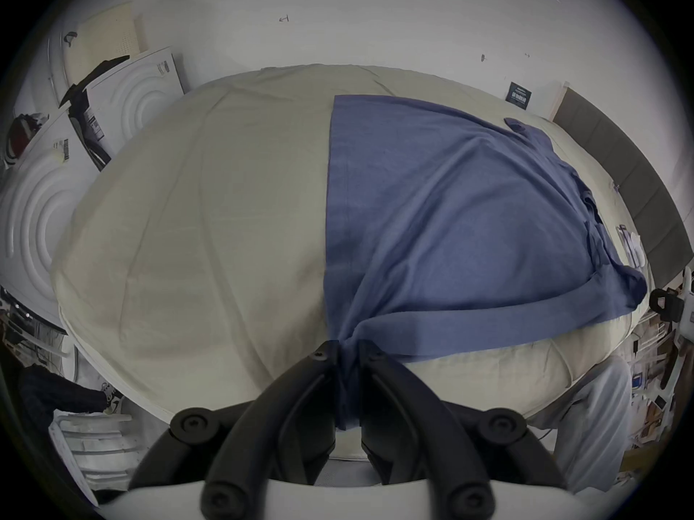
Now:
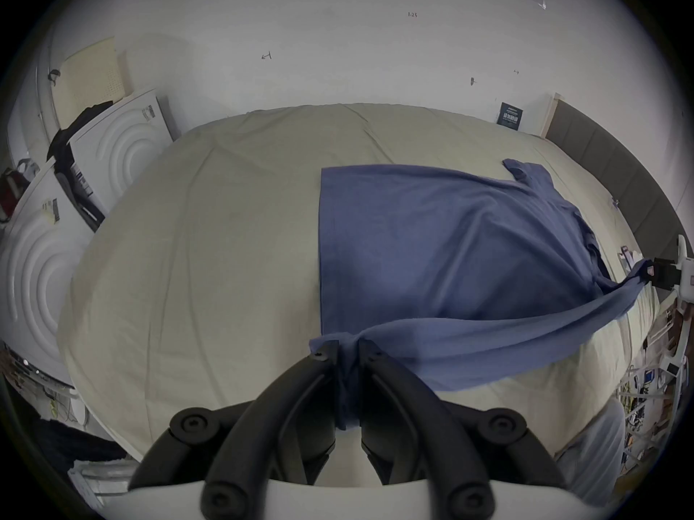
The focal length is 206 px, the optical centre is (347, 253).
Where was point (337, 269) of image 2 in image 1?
[345, 152]
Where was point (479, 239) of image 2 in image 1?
[478, 155]
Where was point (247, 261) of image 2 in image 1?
[260, 149]
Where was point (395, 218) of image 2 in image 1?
[400, 129]
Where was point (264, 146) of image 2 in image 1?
[280, 86]
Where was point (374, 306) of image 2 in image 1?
[379, 177]
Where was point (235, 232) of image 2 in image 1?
[250, 133]
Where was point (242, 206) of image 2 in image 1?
[258, 118]
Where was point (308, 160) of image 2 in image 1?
[322, 93]
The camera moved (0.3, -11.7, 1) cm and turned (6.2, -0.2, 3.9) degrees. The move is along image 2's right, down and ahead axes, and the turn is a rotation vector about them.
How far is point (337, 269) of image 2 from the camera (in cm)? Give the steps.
Same point in image 1: (345, 152)
Lens distortion: too large to triangulate
Depth by eye ≈ 23.6 cm
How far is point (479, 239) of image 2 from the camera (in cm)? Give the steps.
Same point in image 1: (478, 155)
Lens distortion: too large to triangulate
Depth by eye ≈ 26.1 cm
